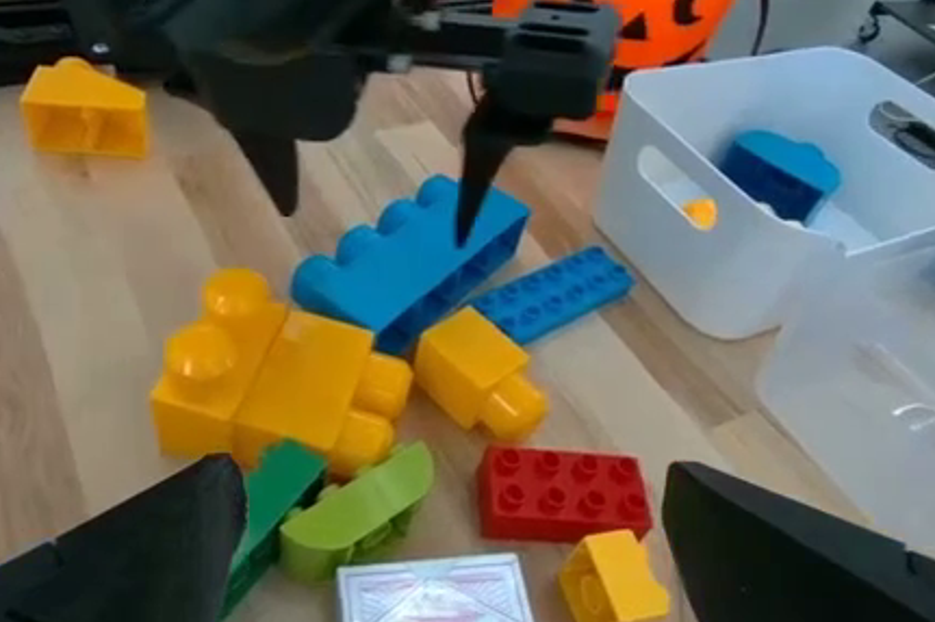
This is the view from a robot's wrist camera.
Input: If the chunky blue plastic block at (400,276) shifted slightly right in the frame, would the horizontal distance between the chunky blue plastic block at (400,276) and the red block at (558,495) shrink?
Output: Yes
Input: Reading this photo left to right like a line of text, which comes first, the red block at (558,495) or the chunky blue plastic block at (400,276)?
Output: The chunky blue plastic block
